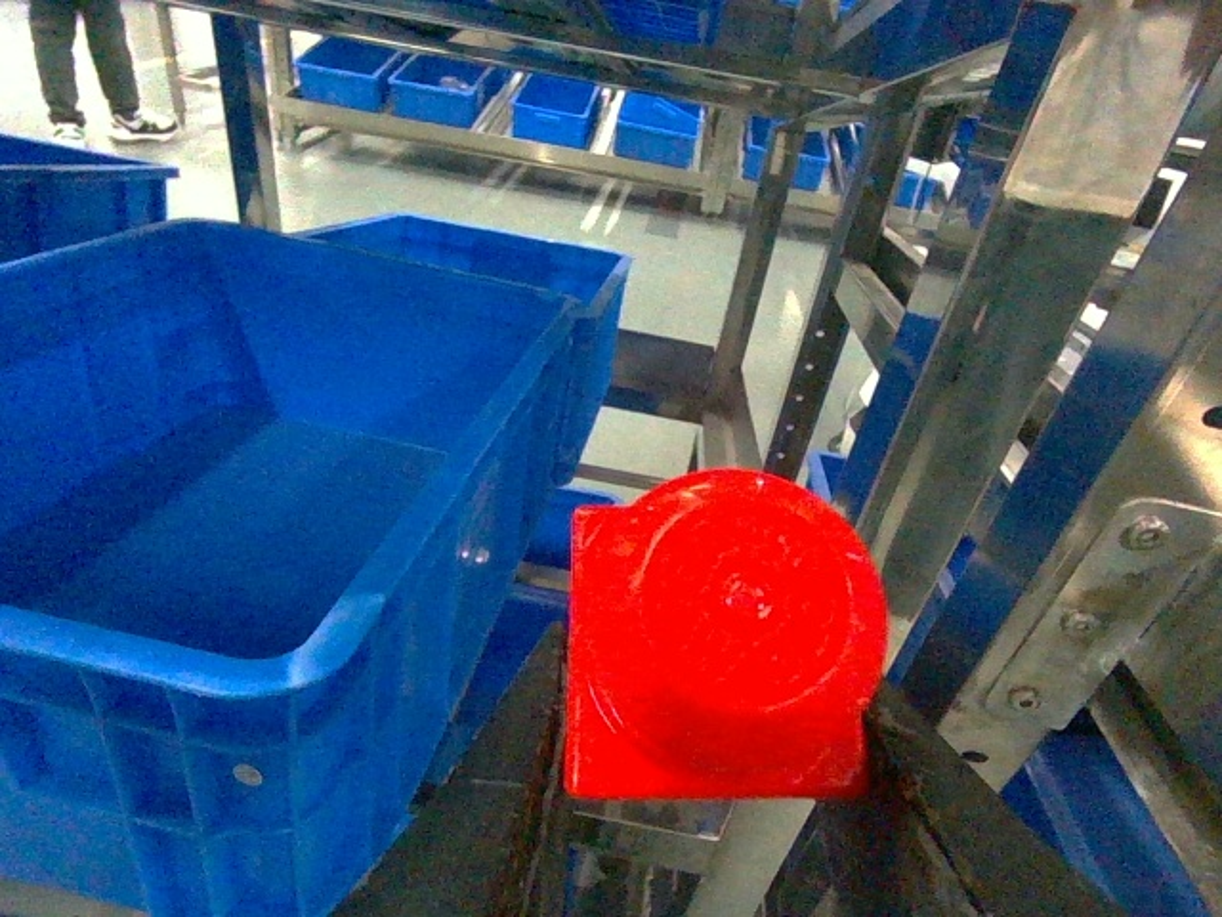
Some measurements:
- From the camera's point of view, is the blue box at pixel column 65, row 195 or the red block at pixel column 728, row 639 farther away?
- The blue box
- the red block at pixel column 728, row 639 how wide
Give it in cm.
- 3.0 centimetres
